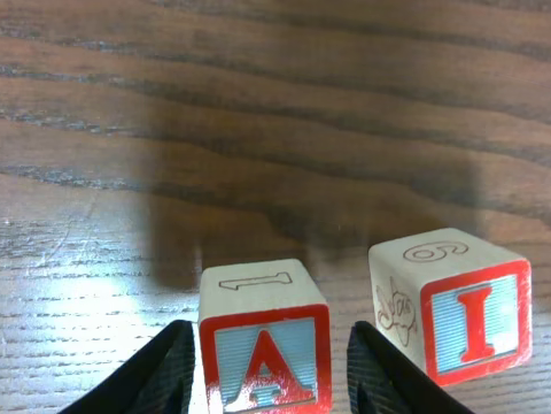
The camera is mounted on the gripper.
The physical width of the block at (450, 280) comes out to 1.6 inches.
